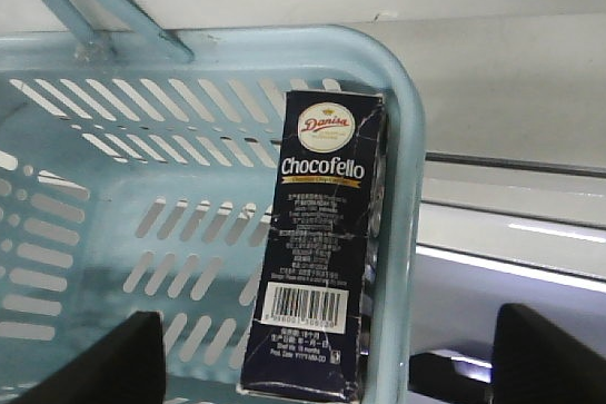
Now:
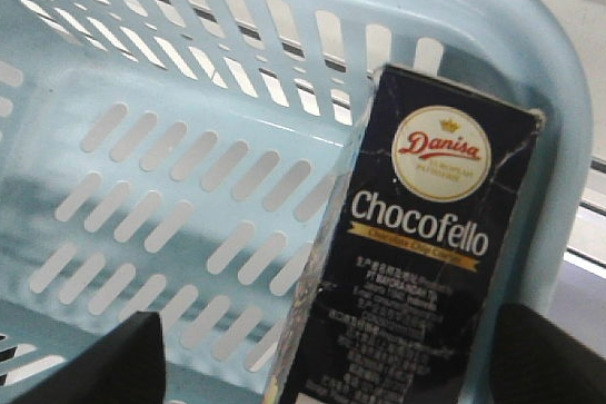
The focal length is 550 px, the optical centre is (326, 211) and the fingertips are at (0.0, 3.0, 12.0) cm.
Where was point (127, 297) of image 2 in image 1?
[184, 338]
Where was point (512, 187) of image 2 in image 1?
[372, 137]
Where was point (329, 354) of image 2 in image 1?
[282, 255]
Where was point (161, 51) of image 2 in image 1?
[180, 147]
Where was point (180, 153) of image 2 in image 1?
[207, 222]
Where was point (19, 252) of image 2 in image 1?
[100, 322]
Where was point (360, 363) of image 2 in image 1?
[299, 254]
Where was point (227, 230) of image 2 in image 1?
[250, 270]
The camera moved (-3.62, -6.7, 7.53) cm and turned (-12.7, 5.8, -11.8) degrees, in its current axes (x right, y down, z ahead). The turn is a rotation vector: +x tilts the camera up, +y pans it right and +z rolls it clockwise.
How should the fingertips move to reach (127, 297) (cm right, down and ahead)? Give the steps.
Same point in image 1: (184, 338)
Lens distortion: small
Without the rotation = (184, 338) rotated by (12.7, -5.8, 11.8) degrees = (116, 179)
Shift in y = 179 - 297 = -118 px
Pixels from centre = 179 - 211 = -32 px
Depth = (focal length · move down - pixels from centre · move ahead) / shift = (550 · (-6.7) - (-32) · 7.53) / (-118) = (-3685 - (-240.96)) / (-118) = -3444.04 / (-118) = 29.2 cm
Right of the camera = (x - centre x) · depth / focal length = (127 - 326) · 29.2 / 550 = -10.6 cm
Down from the camera = (y - centre y) · depth / focal length = (297 - 211) · 29.2 / 550 = 4.6 cm
Offset = (right, down, depth) - fingertips = (-10.6, 4.6, 29.2) - (0.0, 3.0, 12.0) = (-10.6, 1.6, 17.2) cm
Between the fingers? no
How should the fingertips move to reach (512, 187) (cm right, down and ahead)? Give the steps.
Same point in image 1: (372, 137)
Lens distortion: small
Without the rotation = (372, 137) rotated by (12.7, -5.8, 11.8) degrees = (345, 14)
Shift in y = 14 - 187 = -173 px
Pixels from centre = 14 - 211 = -197 px
Depth = (focal length · move down - pixels from centre · move ahead) / shift = (550 · (-6.7) - (-197) · 7.53) / (-173) = (-3685 - (-1483.41)) / (-173) = -2201.59 / (-173) = 12.7 cm
Right of the camera = (x - centre x) · depth / focal length = (512 - 326) · 12.7 / 550 = 4.3 cm
Down from the camera = (y - centre y) · depth / focal length = (187 - 211) · 12.7 / 550 = -0.6 cm
Offset = (right, down, depth) - fingertips = (4.3, -0.6, 12.7) - (0.0, 3.0, 12.0) = (4.3, -3.6, 0.7) cm
Between the fingers? no
